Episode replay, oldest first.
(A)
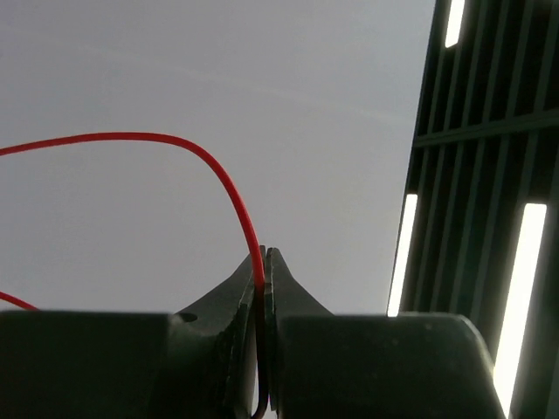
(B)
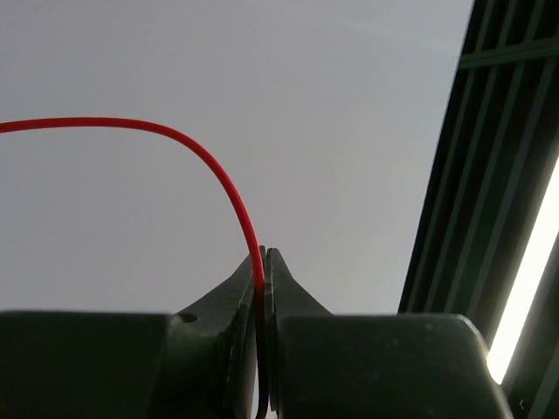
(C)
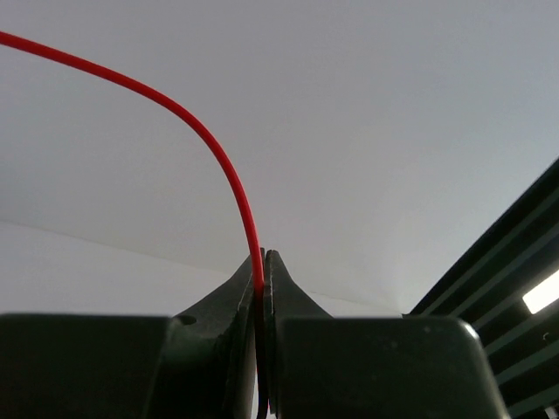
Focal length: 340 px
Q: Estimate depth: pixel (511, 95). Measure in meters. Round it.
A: ~0.47 m
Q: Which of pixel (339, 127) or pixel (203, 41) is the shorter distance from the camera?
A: Pixel (203, 41)
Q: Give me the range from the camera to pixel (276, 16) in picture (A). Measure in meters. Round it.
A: ~0.66 m
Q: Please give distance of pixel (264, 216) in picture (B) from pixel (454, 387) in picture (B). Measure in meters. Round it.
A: ~0.53 m
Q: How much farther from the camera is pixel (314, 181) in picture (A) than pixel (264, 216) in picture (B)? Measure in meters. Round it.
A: 0.14 m
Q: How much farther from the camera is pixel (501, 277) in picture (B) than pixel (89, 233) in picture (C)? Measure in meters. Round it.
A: 0.95 m
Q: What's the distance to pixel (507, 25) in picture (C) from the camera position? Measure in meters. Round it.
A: ~0.42 m
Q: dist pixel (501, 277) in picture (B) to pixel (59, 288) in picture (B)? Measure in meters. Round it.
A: ~1.79 m
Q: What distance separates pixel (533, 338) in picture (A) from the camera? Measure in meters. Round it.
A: ~1.45 m
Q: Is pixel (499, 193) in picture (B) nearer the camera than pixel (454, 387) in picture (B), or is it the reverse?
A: Pixel (454, 387) in picture (B)
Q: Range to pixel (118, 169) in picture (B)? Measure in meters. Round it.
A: ~0.49 m
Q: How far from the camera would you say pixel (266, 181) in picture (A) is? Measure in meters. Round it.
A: ~0.68 m
